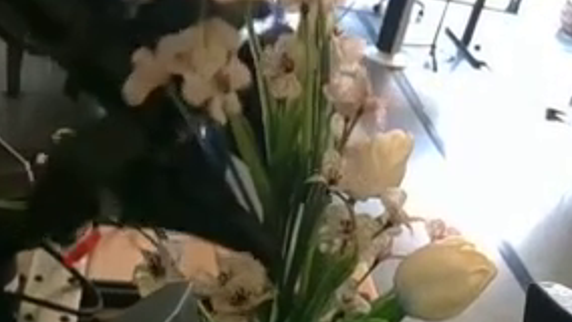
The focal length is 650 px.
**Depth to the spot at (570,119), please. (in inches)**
152.8 in

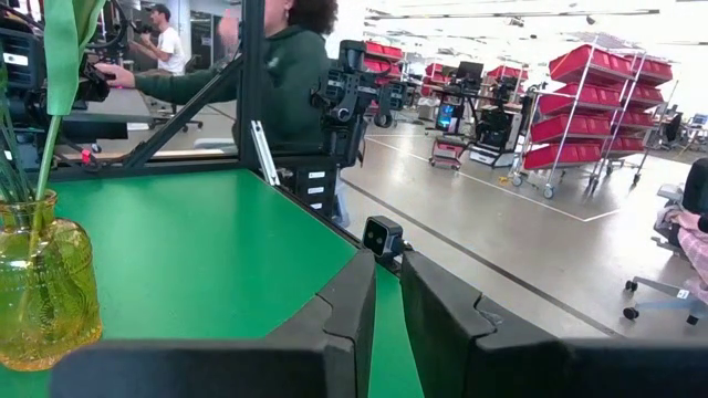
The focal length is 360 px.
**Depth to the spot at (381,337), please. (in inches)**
13.5 in

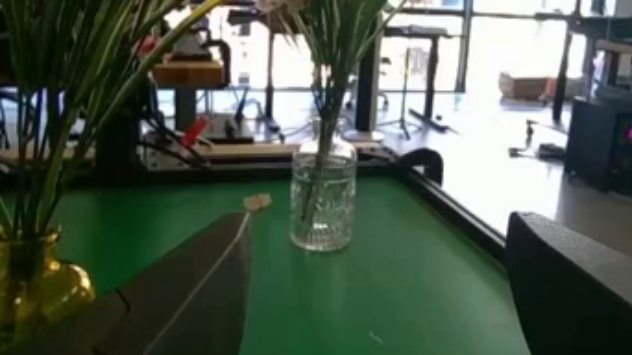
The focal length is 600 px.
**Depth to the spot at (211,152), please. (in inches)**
33.4 in

